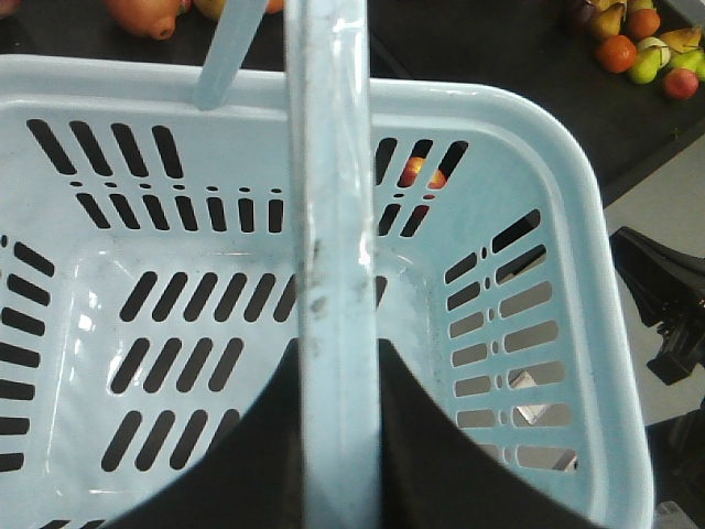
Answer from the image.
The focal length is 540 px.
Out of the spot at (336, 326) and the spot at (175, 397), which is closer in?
The spot at (336, 326).
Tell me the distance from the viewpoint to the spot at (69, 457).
Around 0.295 m.
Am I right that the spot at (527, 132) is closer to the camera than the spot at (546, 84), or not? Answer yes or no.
Yes.
